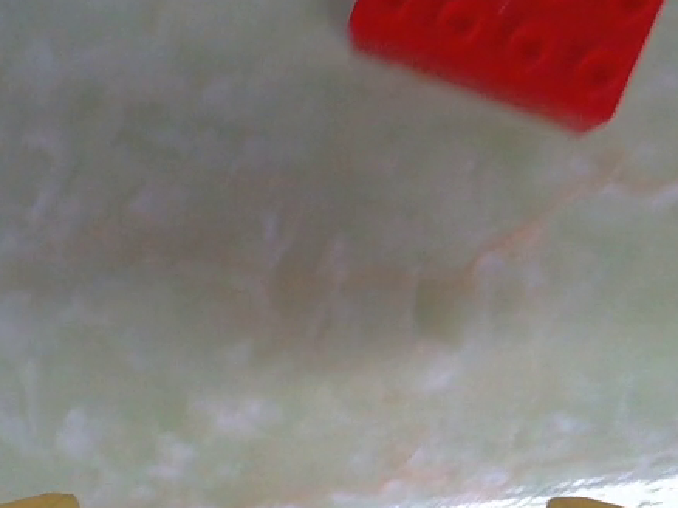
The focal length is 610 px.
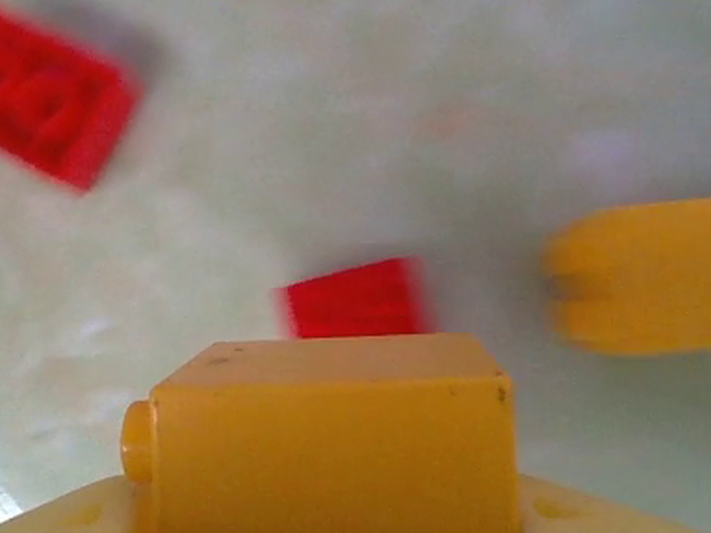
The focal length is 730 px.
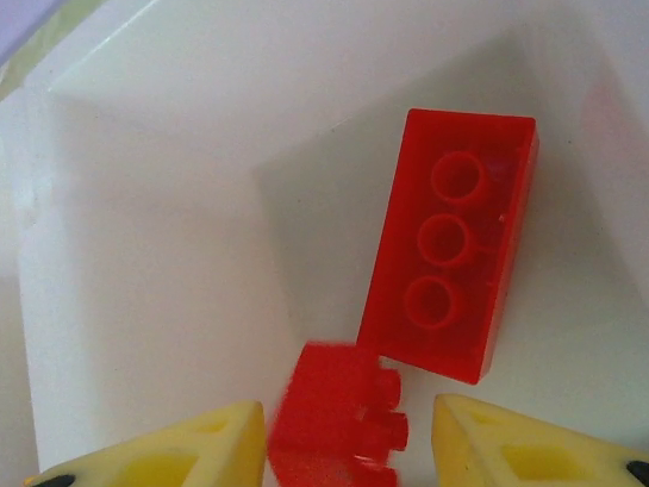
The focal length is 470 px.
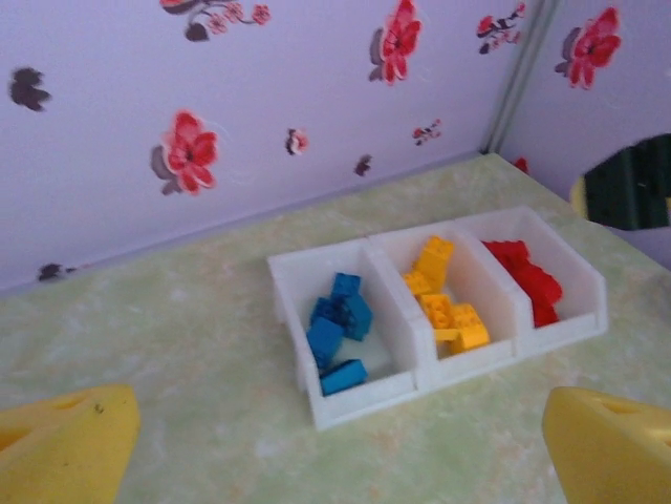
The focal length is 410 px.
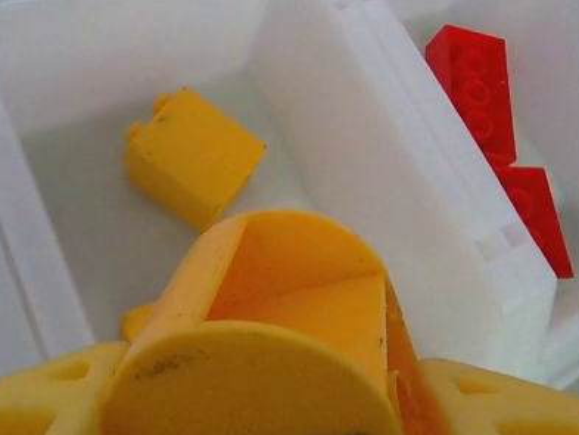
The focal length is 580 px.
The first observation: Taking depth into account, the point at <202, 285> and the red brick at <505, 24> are 99 mm apart.
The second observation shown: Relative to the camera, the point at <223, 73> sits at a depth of 192 mm.
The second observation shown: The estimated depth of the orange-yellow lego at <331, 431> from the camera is 73 mm.
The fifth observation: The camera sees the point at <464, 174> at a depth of 174 mm.
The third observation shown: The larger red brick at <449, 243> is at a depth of 114 mm.
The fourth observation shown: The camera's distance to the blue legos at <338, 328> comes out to 450 mm.
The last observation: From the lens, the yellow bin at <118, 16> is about 177 mm away.
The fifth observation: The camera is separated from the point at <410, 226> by 189 mm.
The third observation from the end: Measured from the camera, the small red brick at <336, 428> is 93 mm away.
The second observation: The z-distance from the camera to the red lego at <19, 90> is 169 mm.
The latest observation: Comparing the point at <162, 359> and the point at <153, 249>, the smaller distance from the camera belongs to the point at <162, 359>.
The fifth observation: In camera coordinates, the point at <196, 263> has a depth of 90 mm.
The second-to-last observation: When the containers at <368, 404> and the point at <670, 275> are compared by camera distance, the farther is the point at <670, 275>.
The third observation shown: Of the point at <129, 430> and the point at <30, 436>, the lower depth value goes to the point at <129, 430>.
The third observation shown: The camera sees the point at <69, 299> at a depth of 97 mm.
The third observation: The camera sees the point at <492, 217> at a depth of 109 mm.
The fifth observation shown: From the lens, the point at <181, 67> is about 225 mm away.
